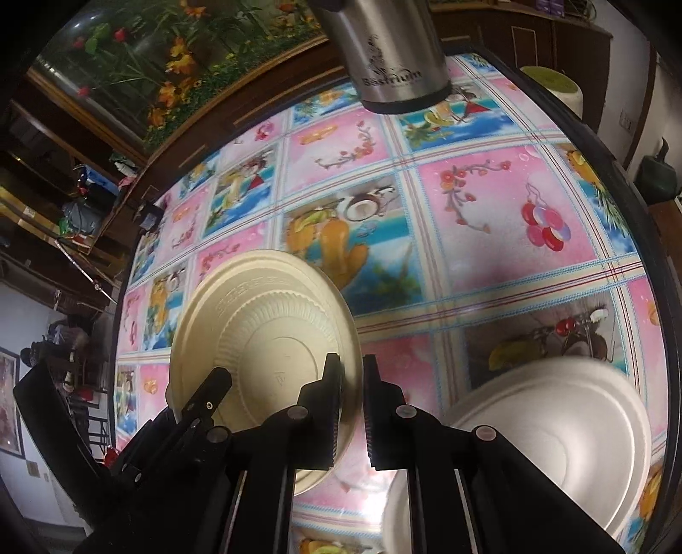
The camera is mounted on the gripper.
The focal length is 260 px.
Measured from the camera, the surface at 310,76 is 30.1 inches away.
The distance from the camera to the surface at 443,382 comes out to 6.0 inches.
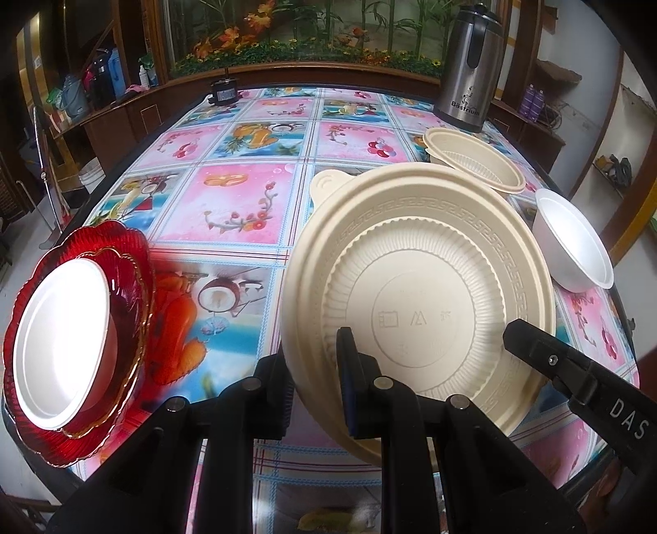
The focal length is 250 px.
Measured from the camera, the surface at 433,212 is 5.1 inches away.
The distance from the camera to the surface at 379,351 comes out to 5.1 inches.
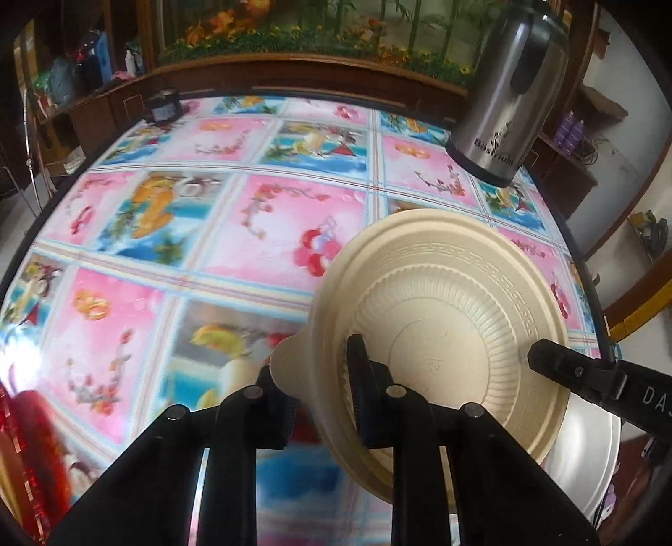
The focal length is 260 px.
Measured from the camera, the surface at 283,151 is 11.2 inches away.
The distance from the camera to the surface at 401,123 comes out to 14.6 inches.
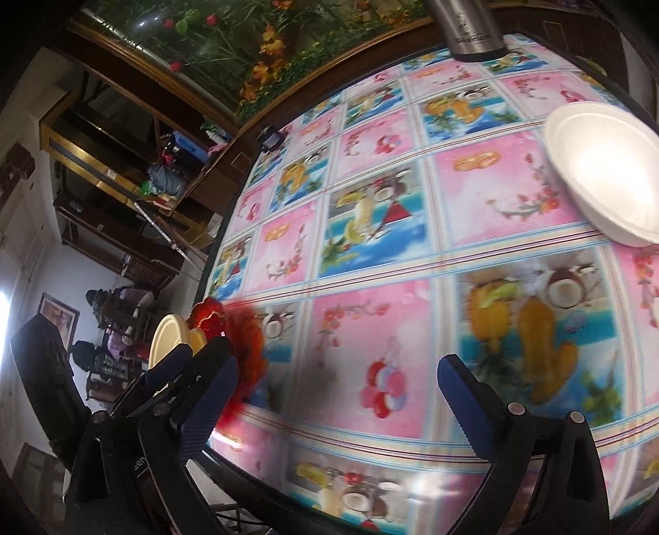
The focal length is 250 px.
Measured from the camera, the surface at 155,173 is 54.7 inches away.
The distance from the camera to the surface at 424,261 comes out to 8.1 inches.
